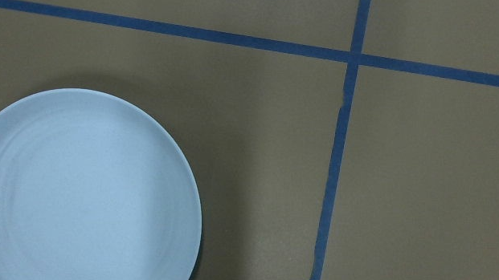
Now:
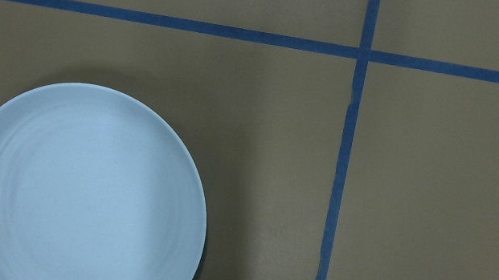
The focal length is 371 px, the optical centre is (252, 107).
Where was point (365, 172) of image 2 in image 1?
[357, 174]
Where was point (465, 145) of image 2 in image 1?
[454, 146]
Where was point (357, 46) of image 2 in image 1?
[348, 50]
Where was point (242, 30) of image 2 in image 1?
[235, 36]
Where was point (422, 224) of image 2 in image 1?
[413, 223]
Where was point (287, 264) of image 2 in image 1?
[282, 264]
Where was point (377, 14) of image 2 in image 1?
[367, 18]
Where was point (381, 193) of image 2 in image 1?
[373, 194]
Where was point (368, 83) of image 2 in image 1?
[359, 86]
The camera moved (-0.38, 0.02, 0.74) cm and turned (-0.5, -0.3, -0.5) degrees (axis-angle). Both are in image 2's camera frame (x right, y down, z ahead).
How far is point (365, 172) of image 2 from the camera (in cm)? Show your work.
Same point in image 1: (357, 174)
Lens distortion: small
Corrected for the turn = (357, 174) rotated by (0.5, 0.3, 0.5) degrees = (358, 172)
Shift in x = 358 − 365 = -7 px, too small to triangulate
Depth ≈ 32.8 cm
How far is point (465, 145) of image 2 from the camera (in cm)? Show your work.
Same point in image 1: (454, 146)
Lens distortion: small
Corrected for the turn = (454, 146) rotated by (0.5, 0.3, 0.5) degrees = (456, 145)
Shift in x = 456 − 465 = -9 px, too small to triangulate
Depth ≈ 32.2 cm
